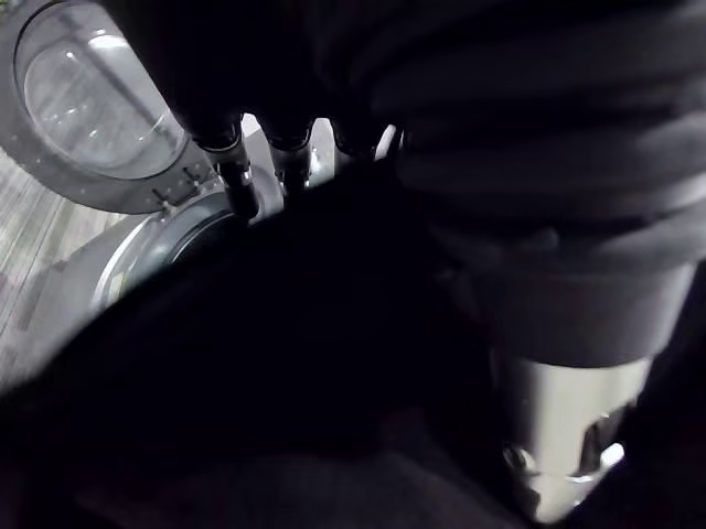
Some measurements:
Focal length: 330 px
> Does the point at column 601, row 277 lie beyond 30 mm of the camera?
yes
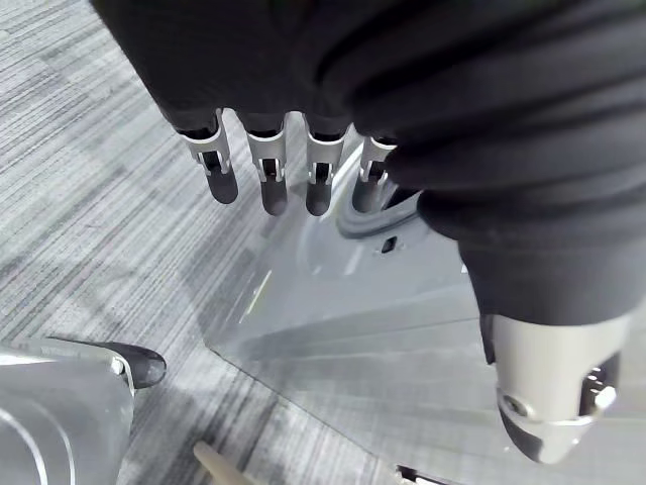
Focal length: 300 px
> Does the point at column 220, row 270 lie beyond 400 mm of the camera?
yes
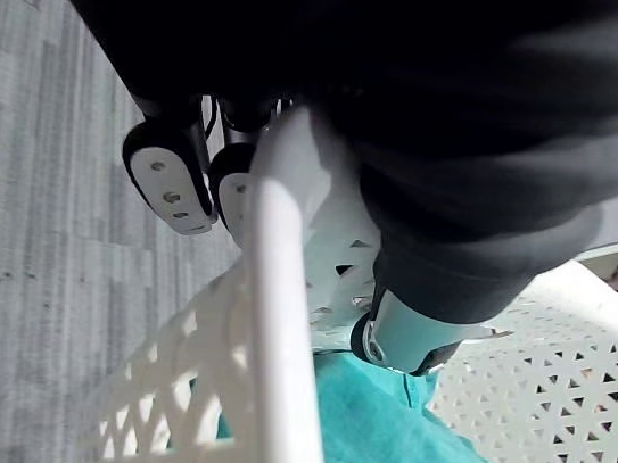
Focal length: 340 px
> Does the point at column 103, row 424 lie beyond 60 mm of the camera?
yes
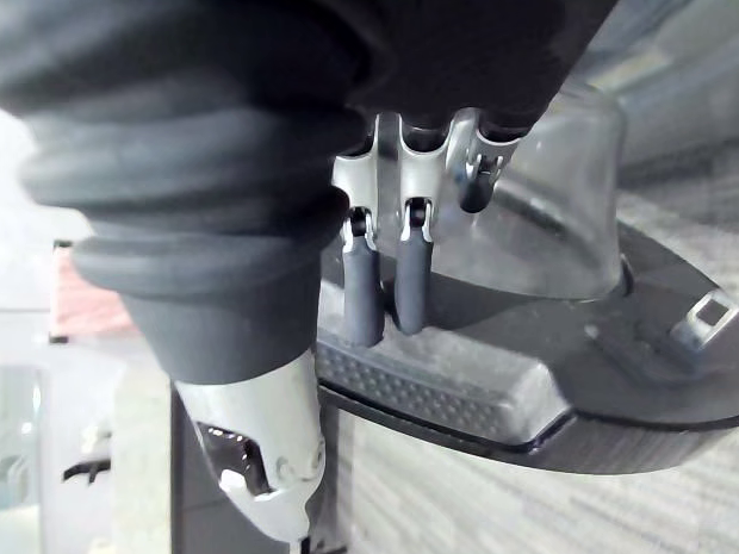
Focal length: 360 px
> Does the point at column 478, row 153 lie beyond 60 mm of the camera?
yes
